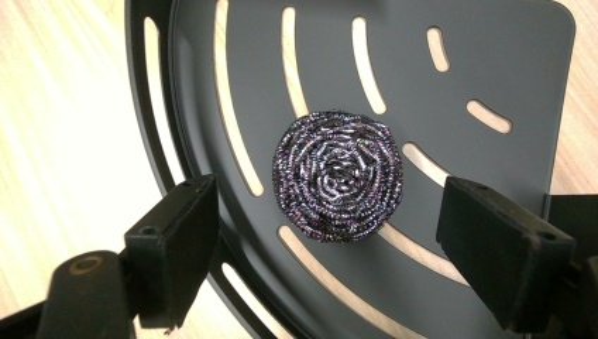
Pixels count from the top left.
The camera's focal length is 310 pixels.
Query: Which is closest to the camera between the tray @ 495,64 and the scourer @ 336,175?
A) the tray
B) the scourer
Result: B
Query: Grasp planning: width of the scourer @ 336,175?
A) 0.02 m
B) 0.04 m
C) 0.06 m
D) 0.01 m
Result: C
